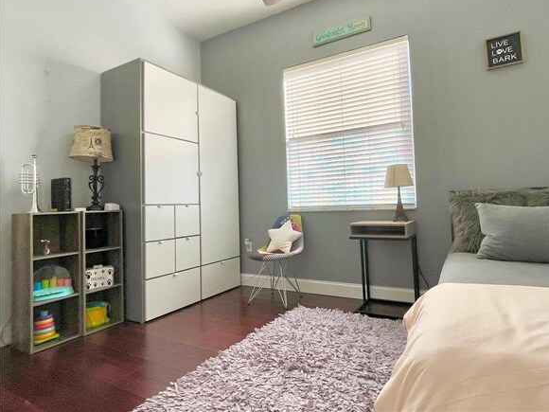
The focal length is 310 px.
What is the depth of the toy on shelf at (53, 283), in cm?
227.3
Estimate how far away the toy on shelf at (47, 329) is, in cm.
217.6
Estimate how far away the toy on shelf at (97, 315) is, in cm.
250.0
